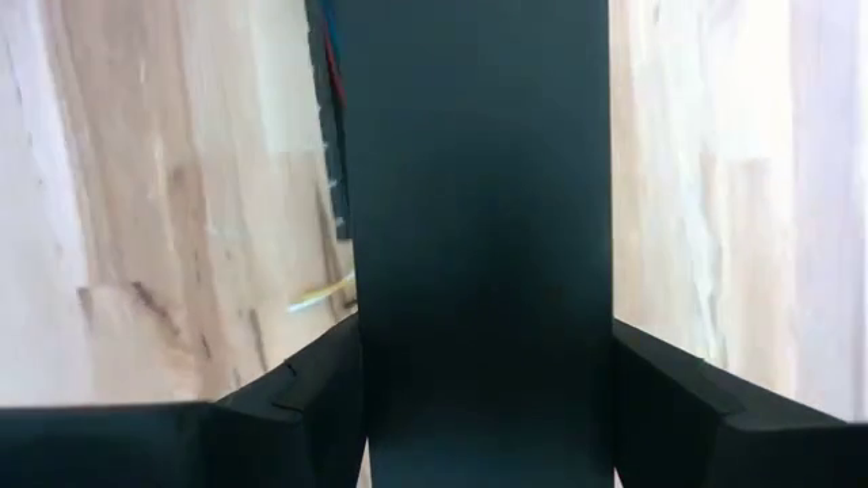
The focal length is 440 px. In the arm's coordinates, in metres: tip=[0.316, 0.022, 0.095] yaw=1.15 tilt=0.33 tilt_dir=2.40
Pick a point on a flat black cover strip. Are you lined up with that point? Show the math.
Flat black cover strip: at (474, 204)
Spot straight below the gripper: (479, 321)
Error right in the picture: about -0.008 m
Error up in the picture: about 0.027 m
Picture right, in the arm's axes = (cos(yaw), sin(yaw)) = (cos(1.15), sin(1.15)) = (0.408, 0.913)
Picture up, in the arm's axes = (-sin(yaw), cos(yaw)) = (-0.913, 0.408)
Move = error right * picture right + error up * picture up = -0.008 * (0.408, 0.913) + 0.027 * (-0.913, 0.408) = (-0.028, 0.004) m
New position = tip + move = (0.316, 0.022) + (-0.028, 0.004) = (0.288, 0.026) m
Distance to move = sqrt((-0.028)^2 + 0.004^2) = 0.028 m
Lined up (within 0.02 m)? 0.028 >= 0.02, so no
